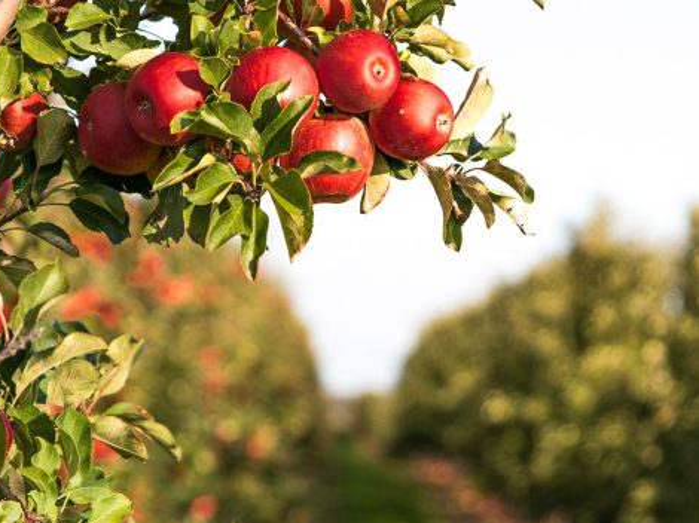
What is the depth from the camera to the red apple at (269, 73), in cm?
206.9
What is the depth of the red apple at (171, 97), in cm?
209.1
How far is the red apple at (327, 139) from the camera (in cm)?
211.2
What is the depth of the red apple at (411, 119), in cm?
212.6
